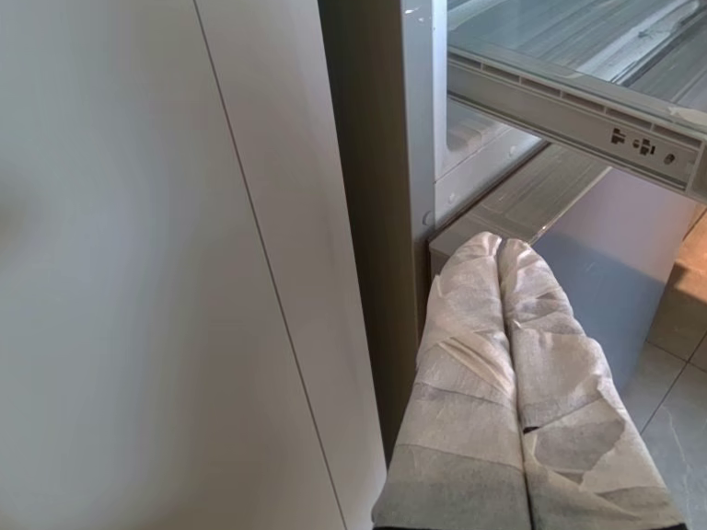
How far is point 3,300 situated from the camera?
244mm

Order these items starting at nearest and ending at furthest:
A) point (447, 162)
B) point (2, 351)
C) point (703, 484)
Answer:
1. point (2, 351)
2. point (447, 162)
3. point (703, 484)

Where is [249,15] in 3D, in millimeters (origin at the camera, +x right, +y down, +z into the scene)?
(-43, -107, 273)

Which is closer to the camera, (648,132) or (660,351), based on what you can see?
(648,132)

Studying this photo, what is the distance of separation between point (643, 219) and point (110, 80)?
562 millimetres

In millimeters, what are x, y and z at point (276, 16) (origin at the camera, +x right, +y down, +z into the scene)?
(-33, -112, 284)

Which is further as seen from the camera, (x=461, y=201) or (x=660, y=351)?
(x=660, y=351)

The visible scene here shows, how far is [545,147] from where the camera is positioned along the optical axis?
0.496 meters

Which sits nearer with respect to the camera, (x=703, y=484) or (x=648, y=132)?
(x=648, y=132)

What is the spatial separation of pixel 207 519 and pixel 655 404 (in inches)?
40.18

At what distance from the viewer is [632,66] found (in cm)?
47.9

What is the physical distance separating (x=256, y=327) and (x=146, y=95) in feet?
0.500

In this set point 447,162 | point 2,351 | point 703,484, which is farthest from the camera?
point 703,484

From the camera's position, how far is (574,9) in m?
0.552

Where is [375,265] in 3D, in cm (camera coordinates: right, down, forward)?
(1.6, 0.1, 43.5)

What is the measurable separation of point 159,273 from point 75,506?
0.413ft

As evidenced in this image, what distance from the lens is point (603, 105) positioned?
34.4 cm

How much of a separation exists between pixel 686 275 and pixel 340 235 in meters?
1.245

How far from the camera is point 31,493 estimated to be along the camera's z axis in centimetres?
29.0

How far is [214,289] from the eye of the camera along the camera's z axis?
1.066ft

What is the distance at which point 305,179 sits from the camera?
34.8 centimetres

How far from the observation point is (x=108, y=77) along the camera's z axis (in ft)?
0.787

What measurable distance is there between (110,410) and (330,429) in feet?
0.738
